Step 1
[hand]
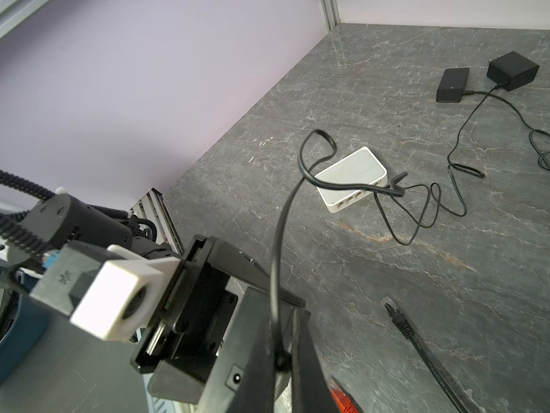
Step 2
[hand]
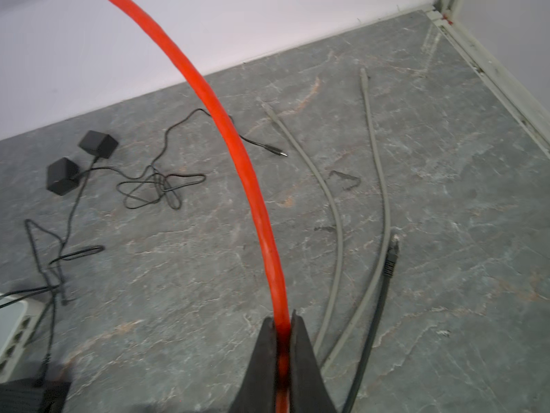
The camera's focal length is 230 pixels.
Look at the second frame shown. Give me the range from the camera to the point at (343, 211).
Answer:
28 centimeters, roughly.
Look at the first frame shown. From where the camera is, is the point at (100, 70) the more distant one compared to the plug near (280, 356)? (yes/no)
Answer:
Yes
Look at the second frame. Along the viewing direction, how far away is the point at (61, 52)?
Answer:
The point at (61, 52) sits about 42 centimeters away.
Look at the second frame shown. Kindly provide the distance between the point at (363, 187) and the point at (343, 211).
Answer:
Just about 4 centimeters.
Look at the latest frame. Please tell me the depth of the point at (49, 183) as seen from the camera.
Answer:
38 centimeters or so.
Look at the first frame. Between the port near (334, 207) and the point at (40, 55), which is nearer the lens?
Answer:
The port near (334, 207) is closer to the camera.
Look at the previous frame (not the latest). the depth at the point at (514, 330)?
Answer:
Estimated at 23 centimeters.
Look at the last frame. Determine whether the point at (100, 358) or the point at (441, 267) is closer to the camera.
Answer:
Should be the point at (441, 267).
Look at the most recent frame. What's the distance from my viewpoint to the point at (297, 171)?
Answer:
Depth: 32 centimeters.
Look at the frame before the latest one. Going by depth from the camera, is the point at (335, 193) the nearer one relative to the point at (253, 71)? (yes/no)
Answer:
Yes
